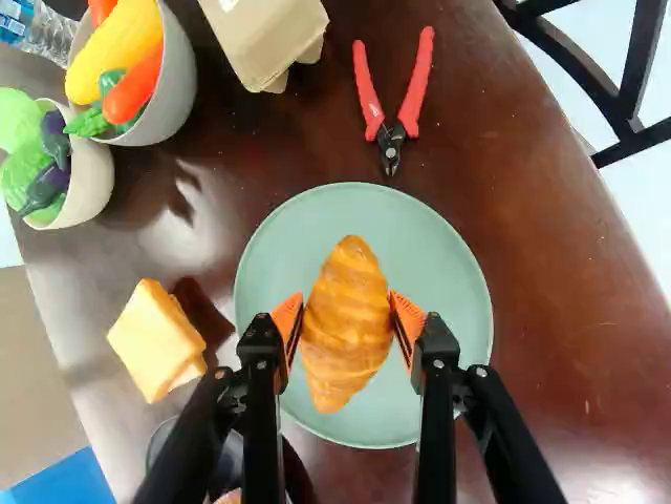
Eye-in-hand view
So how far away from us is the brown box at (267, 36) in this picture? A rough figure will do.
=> It's about 20 cm away.
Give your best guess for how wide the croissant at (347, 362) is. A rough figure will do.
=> Close to 6 cm.
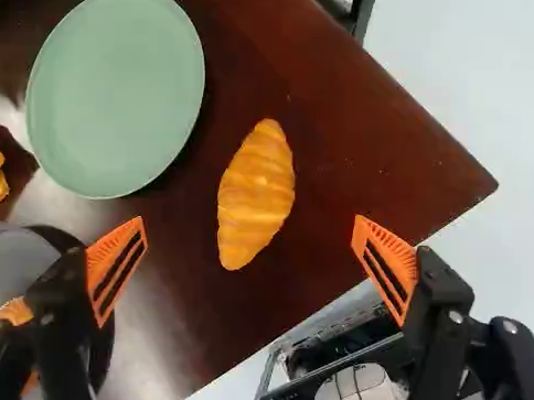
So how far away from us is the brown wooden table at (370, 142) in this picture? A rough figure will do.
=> It's about 24 cm away.
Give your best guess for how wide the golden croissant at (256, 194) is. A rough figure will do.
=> Close to 7 cm.
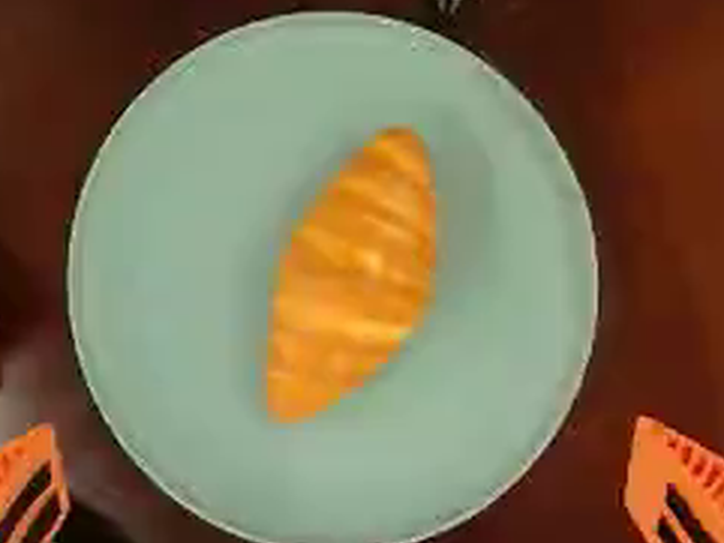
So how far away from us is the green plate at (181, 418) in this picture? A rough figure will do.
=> It's about 37 cm away.
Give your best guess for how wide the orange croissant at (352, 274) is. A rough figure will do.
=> Close to 7 cm.
